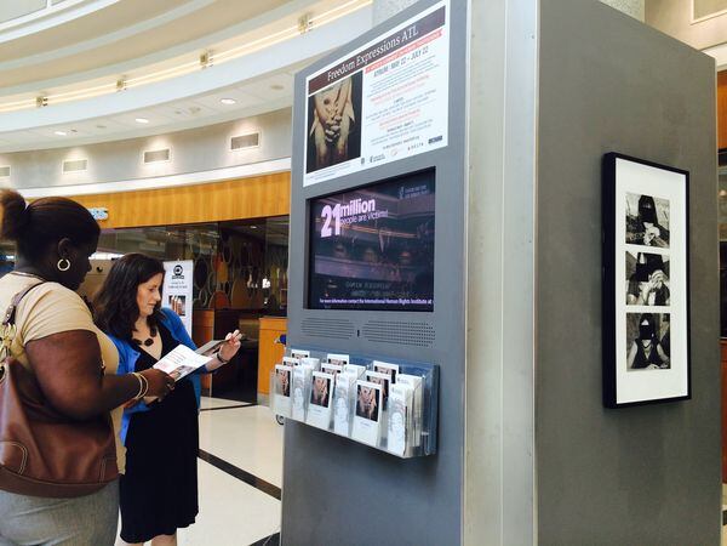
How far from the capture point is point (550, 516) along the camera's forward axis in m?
1.40

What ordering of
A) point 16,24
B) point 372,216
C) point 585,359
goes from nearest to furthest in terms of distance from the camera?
point 585,359 < point 372,216 < point 16,24

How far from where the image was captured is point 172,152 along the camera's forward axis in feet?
28.5

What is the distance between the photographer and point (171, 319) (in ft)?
8.48

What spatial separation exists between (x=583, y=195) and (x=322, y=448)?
3.78 feet

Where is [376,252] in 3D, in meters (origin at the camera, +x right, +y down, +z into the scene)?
(0.04, -0.06, 1.76)

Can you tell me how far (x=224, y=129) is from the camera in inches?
321

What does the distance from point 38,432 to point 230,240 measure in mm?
7336

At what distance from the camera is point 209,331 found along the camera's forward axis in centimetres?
792

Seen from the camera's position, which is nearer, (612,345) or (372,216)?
(612,345)

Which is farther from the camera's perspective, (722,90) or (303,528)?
(722,90)

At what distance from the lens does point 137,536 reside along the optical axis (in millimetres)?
2182

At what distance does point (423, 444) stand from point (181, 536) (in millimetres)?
2164

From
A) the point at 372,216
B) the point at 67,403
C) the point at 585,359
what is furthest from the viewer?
the point at 372,216

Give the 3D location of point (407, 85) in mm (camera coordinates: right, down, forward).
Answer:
(127, -539, 1647)

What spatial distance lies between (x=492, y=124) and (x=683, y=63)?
722 mm

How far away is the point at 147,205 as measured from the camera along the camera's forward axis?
8.94 m

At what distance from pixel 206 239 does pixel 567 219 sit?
7492 mm

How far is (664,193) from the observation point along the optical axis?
64.6 inches

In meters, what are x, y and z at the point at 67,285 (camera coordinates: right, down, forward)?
(-0.75, 0.03, 1.45)

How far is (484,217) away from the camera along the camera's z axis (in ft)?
4.85

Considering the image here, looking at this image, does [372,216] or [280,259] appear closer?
[372,216]

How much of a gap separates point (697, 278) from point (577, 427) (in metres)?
0.66
